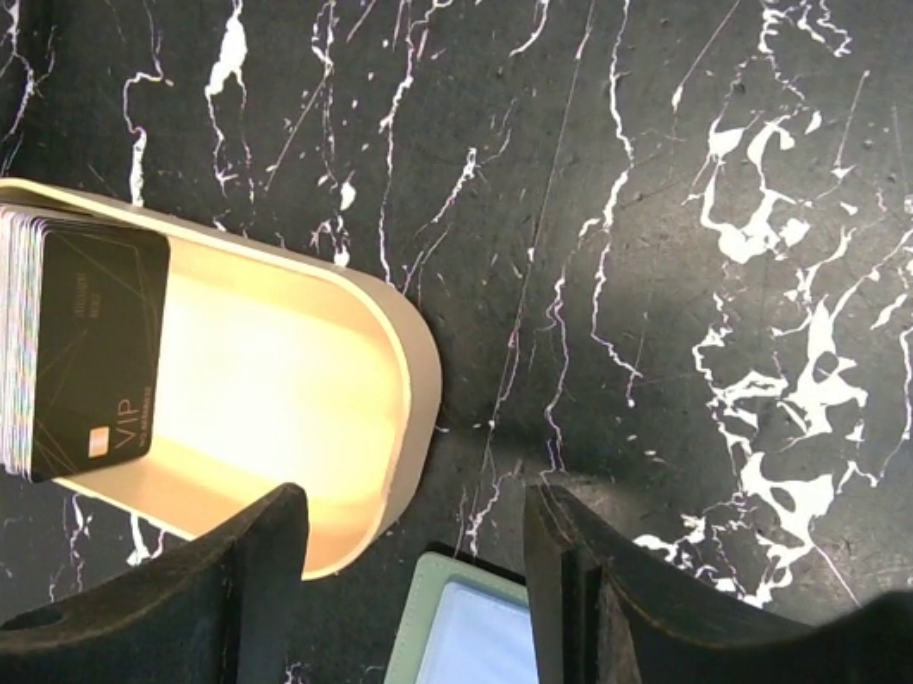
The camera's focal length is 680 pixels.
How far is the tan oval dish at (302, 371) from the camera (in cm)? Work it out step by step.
Physical span ~ 10.3 cm
Opposite edges: (142, 516), (226, 234)
Span in pixels = sqrt((226 - 142)**2 + (516 - 234)**2) = 294 px
Depth = focal length * physical span / span in pixels = 680 * 10.3 / 294 = 23.8 cm
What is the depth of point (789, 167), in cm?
19.8
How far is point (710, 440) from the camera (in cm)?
21.7
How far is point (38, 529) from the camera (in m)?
0.311
